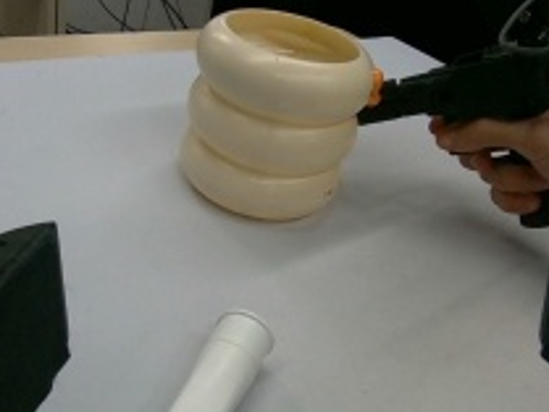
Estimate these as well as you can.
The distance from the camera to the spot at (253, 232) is 33 cm.
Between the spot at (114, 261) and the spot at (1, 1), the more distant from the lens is the spot at (1, 1).
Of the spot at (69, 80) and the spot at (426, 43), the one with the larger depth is the spot at (426, 43).
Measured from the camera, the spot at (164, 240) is 31 cm away.
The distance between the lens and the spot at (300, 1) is 147 cm.
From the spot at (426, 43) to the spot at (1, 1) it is 161 cm.
